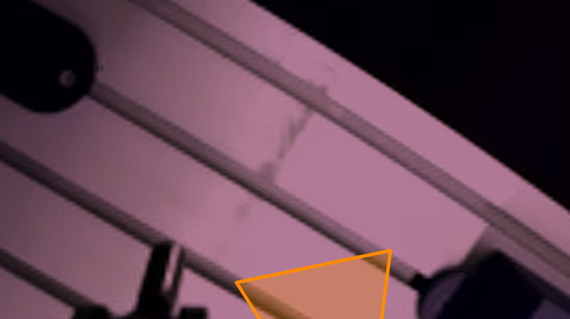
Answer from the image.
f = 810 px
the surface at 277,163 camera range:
39.2 centimeters.
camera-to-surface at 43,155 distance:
38.4 centimeters.
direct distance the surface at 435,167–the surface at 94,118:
17.0 centimeters.
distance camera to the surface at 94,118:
38.3 centimeters.
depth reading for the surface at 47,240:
39.4 centimeters.
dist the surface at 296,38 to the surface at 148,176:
9.7 centimeters.
